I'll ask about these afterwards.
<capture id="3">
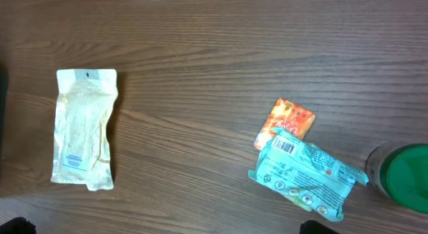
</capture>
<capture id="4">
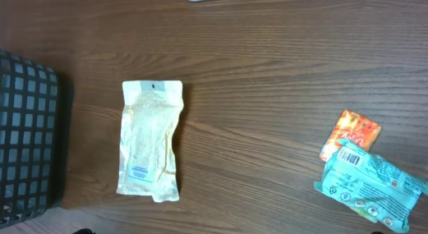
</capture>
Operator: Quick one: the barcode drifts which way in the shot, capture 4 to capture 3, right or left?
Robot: Left.
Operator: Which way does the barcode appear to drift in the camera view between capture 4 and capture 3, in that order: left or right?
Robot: Left.
